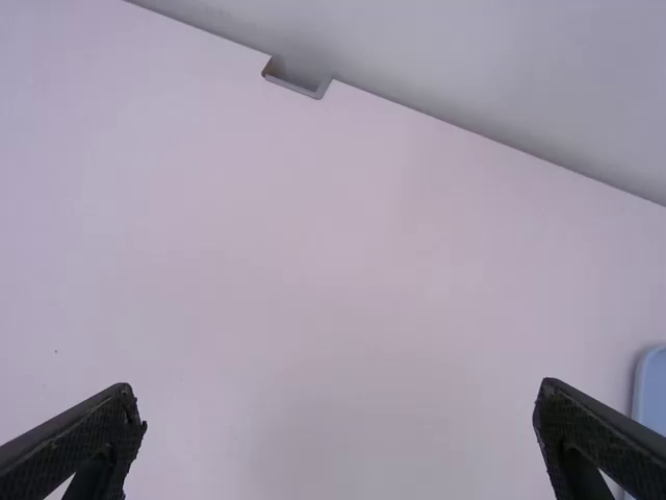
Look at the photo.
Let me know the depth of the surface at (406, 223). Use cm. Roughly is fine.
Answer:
35 cm
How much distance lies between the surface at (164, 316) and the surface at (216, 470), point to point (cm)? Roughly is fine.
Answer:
11 cm
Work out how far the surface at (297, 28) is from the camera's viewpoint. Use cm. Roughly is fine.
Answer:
40 cm
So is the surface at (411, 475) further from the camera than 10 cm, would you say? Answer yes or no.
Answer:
yes
